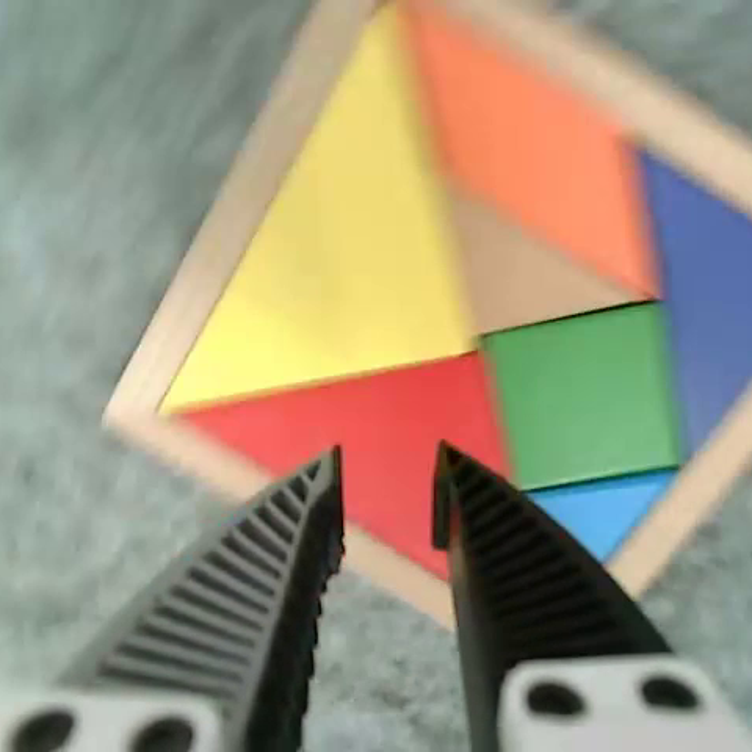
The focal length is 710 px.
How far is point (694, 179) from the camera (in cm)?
13.0
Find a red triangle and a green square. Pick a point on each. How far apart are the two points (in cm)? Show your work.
Red triangle: at (375, 431), depth ≈ 14.8 cm
Green square: at (586, 392), depth ≈ 14.1 cm
Gap in the image plane ≈ 4.3 cm
Depth gap = 14.8 - 14.1 = 0.7 cm
Total distance = √(gap in the image plane² + depth gap²) = √(4.3² + 0.7²) = 4.4 cm
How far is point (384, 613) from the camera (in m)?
0.170
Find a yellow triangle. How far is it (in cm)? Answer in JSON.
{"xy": [328, 267], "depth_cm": 13.7}
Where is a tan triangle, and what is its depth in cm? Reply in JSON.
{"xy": [524, 274], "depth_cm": 13.5}
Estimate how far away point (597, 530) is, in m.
0.153
